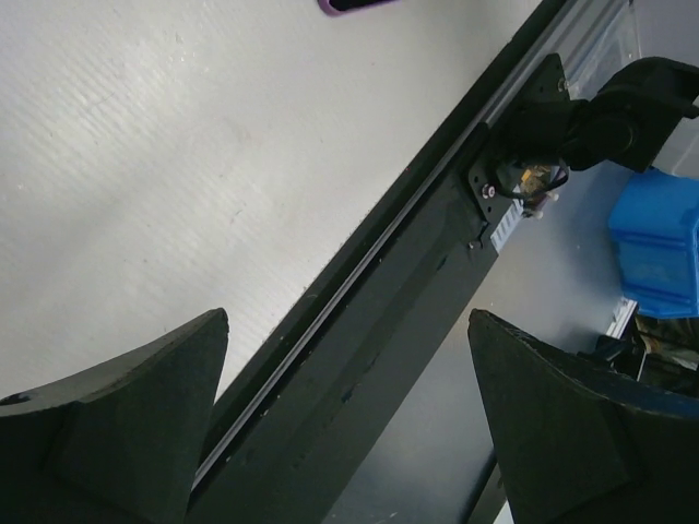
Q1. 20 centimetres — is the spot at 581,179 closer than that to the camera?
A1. no

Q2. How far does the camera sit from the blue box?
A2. roughly 60.2 centimetres

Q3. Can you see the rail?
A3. yes

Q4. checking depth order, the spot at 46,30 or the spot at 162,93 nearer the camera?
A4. the spot at 46,30

